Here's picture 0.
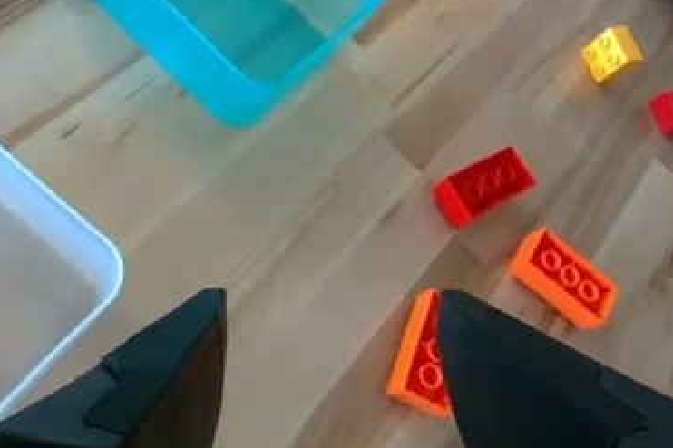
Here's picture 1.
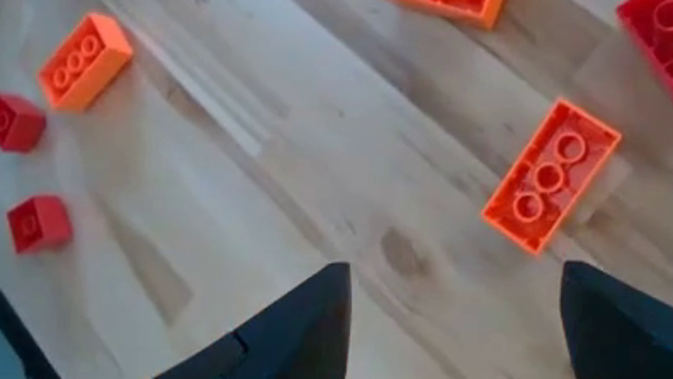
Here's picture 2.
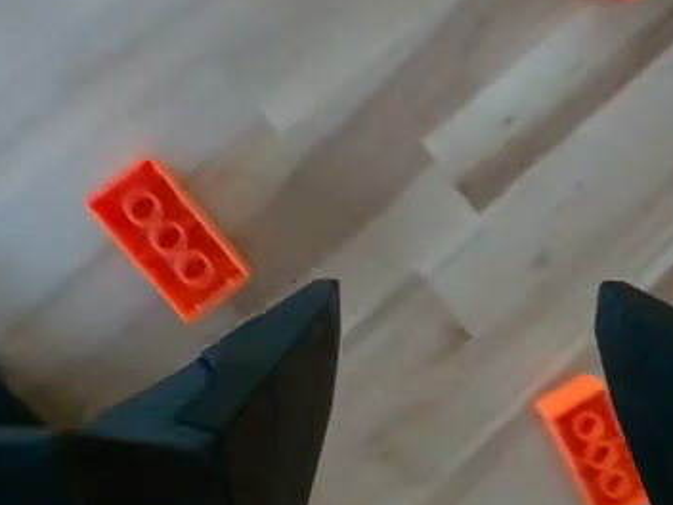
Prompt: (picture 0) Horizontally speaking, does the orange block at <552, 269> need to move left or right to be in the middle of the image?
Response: left

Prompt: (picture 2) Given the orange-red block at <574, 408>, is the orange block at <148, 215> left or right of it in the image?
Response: left

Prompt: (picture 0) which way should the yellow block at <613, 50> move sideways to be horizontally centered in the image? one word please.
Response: left

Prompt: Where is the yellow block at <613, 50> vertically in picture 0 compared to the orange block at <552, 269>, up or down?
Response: up

